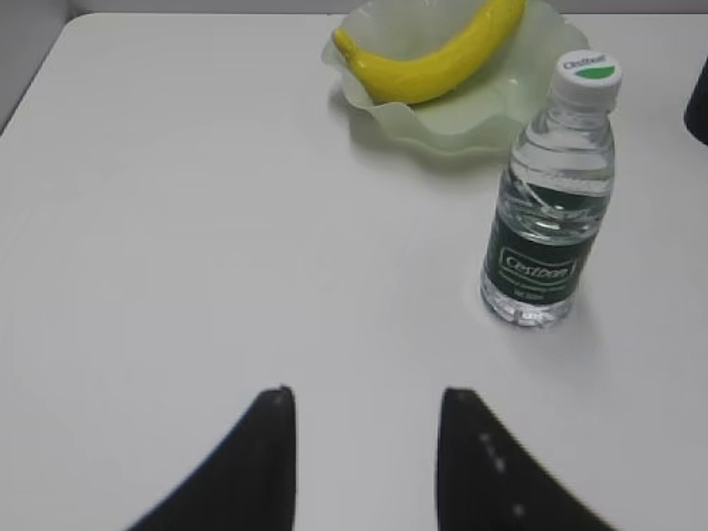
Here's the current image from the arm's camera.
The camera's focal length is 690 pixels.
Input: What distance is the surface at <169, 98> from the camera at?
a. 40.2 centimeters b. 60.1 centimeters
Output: b. 60.1 centimeters
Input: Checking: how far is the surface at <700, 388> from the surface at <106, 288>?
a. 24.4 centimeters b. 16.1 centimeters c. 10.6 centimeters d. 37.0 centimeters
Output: d. 37.0 centimeters
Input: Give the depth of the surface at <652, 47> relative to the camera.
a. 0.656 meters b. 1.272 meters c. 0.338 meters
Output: a. 0.656 meters
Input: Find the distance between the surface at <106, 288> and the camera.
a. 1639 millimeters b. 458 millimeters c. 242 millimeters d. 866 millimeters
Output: b. 458 millimeters
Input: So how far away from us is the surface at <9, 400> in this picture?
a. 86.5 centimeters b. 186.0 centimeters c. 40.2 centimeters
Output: c. 40.2 centimeters
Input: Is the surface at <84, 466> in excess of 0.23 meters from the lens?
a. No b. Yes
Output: b. Yes
